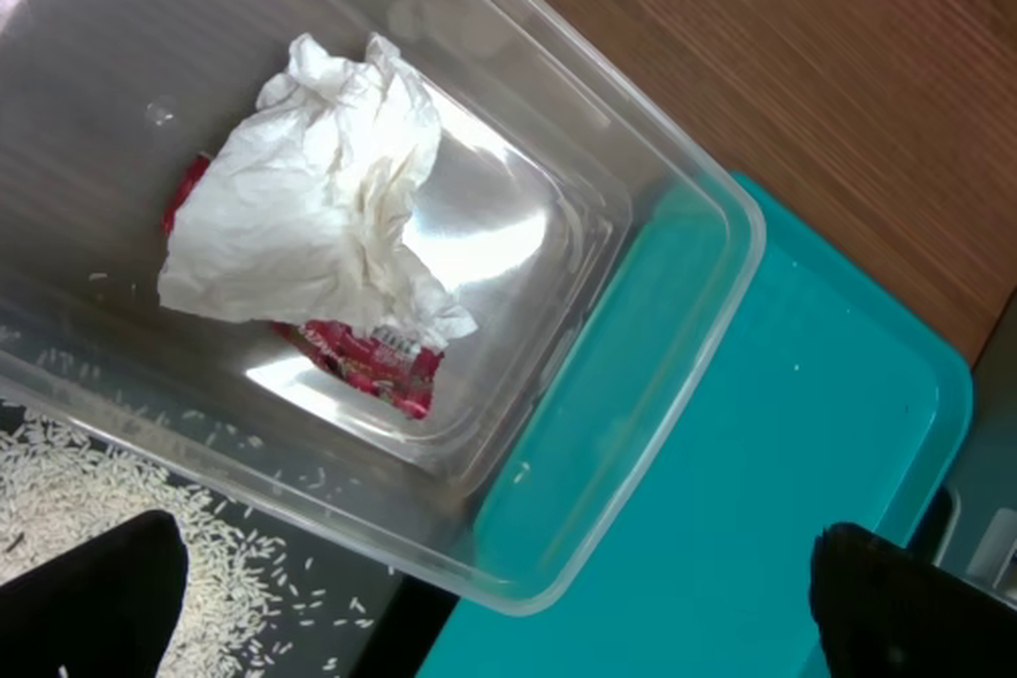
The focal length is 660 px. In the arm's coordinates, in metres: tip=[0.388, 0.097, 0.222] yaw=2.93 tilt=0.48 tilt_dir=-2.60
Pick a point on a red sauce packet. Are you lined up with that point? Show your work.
Red sauce packet: pixel (381, 363)
Spot straight below the gripper: (339, 339)
Error right in the image ≈ 0.018 m
Error up in the image ≈ -0.012 m
Image right, in the arm's axes = (cos(yaw), sin(yaw)) = (cos(2.93), sin(2.93)) = (-0.978, 0.210)
Image up, in the arm's axes = (-sin(yaw), cos(yaw)) = (-0.210, -0.978)
Move = error right × image right + error up × image up = 0.018 × (-0.978, 0.210) + (-0.012) × (-0.210, -0.978) = (-0.015, 0.016) m
Goal = tip + move = (0.388, 0.097) + (-0.015, 0.016) = (0.373, 0.113) m
Distance to move = √((-0.015)² + 0.016²) = 0.022 m
Lined up (within 0.02 m)? 0.022 ≥ 0.02, so no
